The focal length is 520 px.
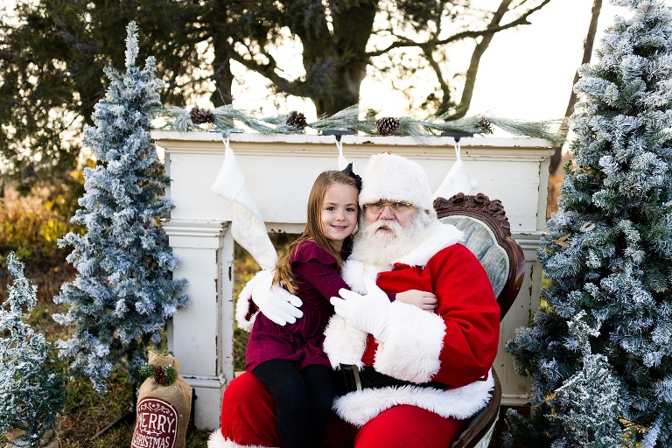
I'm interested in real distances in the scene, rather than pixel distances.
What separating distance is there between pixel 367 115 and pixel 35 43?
334 cm

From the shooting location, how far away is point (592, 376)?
2068 millimetres

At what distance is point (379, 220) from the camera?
2193 millimetres

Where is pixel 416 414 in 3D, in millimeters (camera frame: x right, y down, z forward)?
(287, 681, 1850)

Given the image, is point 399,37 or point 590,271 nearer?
point 590,271

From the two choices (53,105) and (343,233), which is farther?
(53,105)

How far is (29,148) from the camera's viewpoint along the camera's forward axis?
4.94 m

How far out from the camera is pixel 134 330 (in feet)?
9.78

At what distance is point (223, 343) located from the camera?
316 cm

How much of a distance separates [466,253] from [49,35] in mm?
4440

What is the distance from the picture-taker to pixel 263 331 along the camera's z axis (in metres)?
2.25

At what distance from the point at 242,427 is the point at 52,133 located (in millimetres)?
4005

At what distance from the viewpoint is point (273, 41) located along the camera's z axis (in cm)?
485

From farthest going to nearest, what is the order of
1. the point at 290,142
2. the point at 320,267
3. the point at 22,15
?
1. the point at 22,15
2. the point at 290,142
3. the point at 320,267

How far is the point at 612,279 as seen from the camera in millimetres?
2307

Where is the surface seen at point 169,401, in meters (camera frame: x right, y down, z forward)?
(-0.83, 0.89, 2.59)

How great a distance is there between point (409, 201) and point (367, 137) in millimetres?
870

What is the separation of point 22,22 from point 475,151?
4.26 m

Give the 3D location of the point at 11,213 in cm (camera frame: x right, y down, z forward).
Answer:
(-396, -12, 632)

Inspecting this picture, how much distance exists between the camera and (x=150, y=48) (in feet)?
14.8

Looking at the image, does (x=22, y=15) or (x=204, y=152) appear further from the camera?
(x=22, y=15)

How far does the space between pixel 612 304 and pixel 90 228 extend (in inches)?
108

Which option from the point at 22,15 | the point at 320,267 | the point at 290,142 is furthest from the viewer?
the point at 22,15
